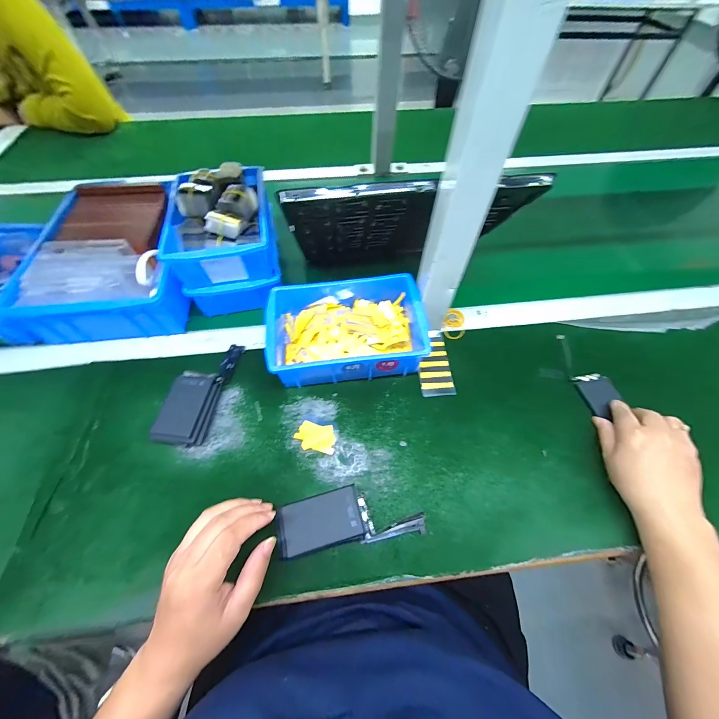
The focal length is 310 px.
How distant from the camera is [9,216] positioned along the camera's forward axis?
0.801 meters

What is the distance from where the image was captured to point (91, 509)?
33.6 centimetres

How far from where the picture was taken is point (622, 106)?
125.4 cm

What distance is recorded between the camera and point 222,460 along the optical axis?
36.3 centimetres

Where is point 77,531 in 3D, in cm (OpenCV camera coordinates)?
(-30.0, 18.3, 32.5)

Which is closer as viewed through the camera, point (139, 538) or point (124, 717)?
point (124, 717)

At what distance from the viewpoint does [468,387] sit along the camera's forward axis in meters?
0.413

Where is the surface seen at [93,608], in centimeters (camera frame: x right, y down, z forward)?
(-25.0, 23.4, 28.7)

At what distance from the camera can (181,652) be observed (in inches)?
8.66

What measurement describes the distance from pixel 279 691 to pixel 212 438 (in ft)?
0.815

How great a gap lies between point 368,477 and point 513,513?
16.3 centimetres

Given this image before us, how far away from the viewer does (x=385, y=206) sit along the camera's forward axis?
35.1 centimetres

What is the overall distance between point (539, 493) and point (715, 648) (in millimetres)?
153

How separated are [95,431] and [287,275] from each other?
39.0 centimetres

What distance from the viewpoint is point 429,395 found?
405 mm

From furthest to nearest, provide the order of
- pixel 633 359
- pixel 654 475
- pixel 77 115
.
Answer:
pixel 77 115, pixel 633 359, pixel 654 475

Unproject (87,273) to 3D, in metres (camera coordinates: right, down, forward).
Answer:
(-0.379, -0.120, 0.425)

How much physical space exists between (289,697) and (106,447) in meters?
0.335

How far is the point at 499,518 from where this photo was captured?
331mm

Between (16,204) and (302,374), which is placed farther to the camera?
(16,204)

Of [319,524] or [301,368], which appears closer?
[319,524]

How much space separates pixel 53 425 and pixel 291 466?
11.95 inches

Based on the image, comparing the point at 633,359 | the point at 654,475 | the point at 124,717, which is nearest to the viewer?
the point at 124,717
